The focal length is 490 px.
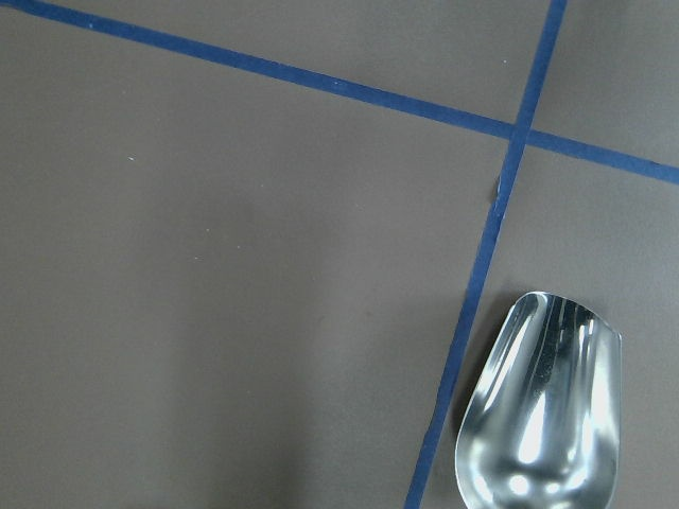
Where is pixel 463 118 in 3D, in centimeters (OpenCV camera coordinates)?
(7.8, -8.6, 31.5)

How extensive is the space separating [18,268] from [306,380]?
0.679ft

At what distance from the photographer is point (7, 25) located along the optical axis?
319 millimetres

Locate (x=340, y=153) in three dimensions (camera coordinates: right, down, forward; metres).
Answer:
(-0.001, -0.065, 0.318)

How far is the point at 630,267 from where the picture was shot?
319mm

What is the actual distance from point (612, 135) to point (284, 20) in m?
0.22

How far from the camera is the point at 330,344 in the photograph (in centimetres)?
32.6

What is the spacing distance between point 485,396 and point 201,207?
219 mm

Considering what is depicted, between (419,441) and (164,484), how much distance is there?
0.18m

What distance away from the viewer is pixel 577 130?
1.029 feet

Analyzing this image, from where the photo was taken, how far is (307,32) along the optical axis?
1.030 feet

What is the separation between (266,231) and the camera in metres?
0.32

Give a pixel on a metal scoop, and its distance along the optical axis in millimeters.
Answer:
[543,407], 305 millimeters

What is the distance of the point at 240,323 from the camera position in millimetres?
327

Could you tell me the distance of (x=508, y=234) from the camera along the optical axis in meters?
0.32
